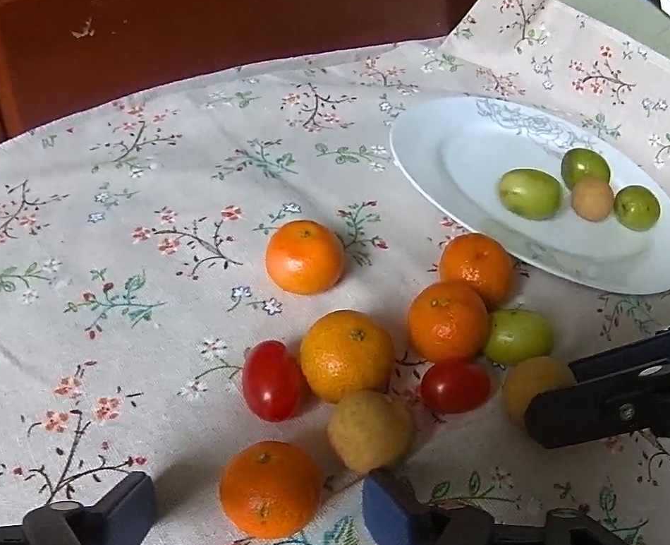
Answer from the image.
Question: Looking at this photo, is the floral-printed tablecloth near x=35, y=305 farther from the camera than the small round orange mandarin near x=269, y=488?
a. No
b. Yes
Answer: b

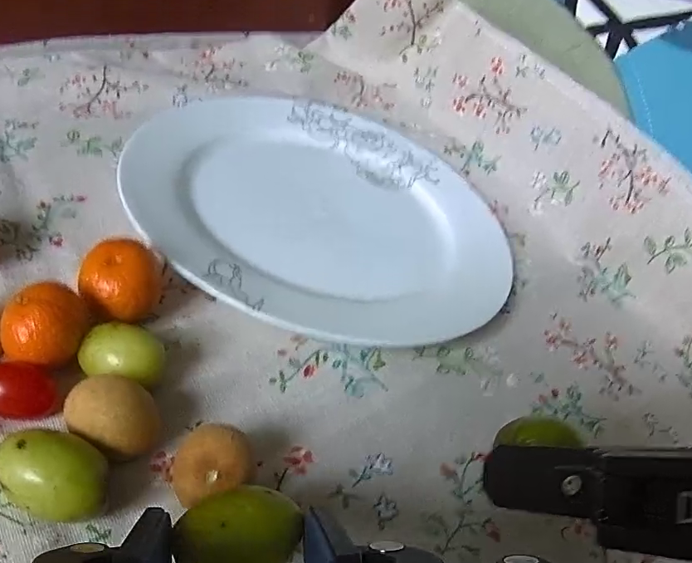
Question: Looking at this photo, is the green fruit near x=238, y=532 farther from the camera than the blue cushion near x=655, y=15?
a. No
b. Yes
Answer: a

